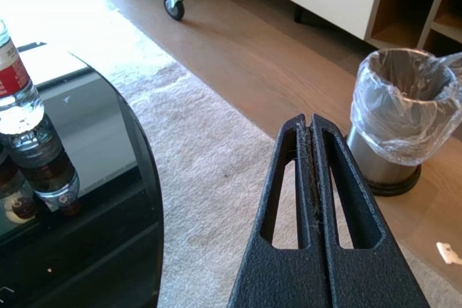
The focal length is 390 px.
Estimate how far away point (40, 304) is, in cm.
33.9
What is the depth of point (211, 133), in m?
1.109
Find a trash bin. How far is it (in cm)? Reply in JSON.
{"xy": [417, 88], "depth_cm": 92.4}
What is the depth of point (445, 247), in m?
0.907
